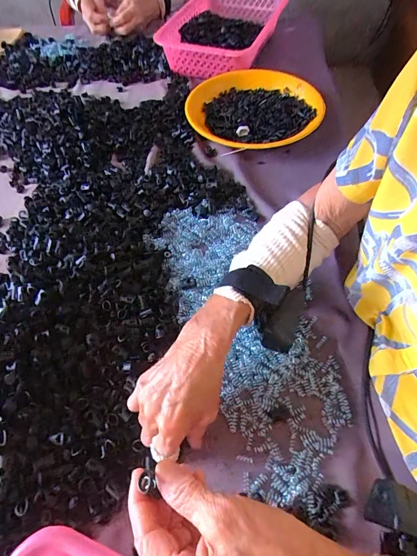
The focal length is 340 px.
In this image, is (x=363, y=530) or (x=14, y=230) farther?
(x=14, y=230)

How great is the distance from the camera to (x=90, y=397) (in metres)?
0.35

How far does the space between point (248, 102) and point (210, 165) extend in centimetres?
17.1

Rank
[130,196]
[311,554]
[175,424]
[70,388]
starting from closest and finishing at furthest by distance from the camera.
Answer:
[311,554]
[175,424]
[70,388]
[130,196]

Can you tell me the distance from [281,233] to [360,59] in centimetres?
143.7

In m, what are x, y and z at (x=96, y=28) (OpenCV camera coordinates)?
(-0.283, -0.632, 0.852)

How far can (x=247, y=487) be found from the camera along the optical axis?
1.059 ft

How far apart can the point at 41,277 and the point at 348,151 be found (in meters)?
0.37

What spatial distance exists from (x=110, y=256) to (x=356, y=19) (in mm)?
1570

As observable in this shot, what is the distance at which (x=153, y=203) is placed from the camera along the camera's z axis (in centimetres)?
51.5

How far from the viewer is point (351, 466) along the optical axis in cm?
32.8

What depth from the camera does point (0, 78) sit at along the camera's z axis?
29.59 inches

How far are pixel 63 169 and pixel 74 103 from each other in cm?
14.4

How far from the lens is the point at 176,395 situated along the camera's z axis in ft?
0.94

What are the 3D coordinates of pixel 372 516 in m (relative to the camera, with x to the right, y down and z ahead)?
(0.116, 0.168, 0.237)

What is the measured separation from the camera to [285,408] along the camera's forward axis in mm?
359

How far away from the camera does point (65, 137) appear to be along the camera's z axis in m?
0.58

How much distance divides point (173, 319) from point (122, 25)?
80.9 cm

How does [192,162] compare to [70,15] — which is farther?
[70,15]

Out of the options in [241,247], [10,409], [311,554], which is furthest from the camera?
[241,247]

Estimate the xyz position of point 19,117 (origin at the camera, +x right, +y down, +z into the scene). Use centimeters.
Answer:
(-35.2, -29.8, 62.5)

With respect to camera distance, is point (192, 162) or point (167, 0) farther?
point (167, 0)

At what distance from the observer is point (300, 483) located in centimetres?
32.2
